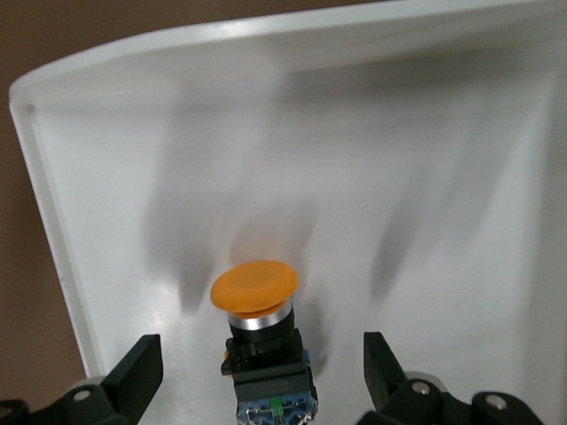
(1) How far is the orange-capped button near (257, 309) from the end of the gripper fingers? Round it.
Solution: ~4 centimetres
